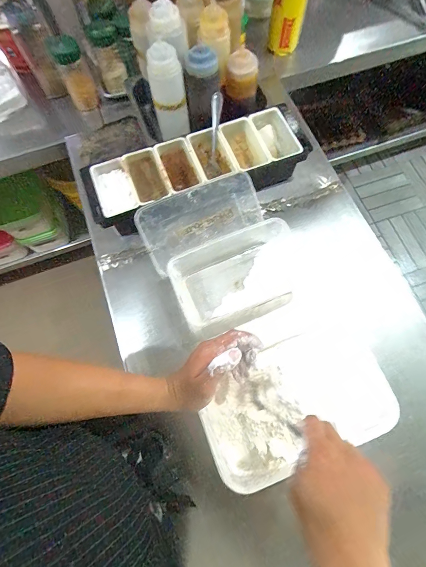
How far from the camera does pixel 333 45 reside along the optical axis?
0.98 m

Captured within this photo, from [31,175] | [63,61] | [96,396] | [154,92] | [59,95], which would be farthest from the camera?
[31,175]

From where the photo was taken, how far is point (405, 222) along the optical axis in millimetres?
1511

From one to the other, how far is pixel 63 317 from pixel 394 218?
1.72 meters

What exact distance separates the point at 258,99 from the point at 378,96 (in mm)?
903

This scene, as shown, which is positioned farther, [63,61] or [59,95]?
[59,95]

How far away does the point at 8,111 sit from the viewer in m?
0.73

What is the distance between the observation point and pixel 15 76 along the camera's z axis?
0.73 meters

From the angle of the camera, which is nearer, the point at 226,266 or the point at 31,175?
the point at 226,266

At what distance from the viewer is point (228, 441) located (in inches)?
19.50

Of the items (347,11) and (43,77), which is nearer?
(43,77)

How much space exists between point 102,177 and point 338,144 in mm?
1211

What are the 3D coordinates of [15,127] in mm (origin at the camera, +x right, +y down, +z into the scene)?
(-525, -415, 790)

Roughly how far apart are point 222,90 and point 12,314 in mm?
1281

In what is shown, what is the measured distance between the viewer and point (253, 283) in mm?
641

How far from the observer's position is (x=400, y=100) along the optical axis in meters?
1.27

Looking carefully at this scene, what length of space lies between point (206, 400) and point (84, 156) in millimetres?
655

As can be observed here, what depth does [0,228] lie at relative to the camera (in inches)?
41.38

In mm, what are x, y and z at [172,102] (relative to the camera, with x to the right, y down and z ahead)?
(-83, -365, 601)

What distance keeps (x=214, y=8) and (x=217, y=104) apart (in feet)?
0.50

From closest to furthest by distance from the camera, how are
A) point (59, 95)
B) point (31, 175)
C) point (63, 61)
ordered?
point (63, 61)
point (59, 95)
point (31, 175)

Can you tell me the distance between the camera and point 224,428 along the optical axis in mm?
496

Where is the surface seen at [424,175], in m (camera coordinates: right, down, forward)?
(1.103, -0.566, 1.554)
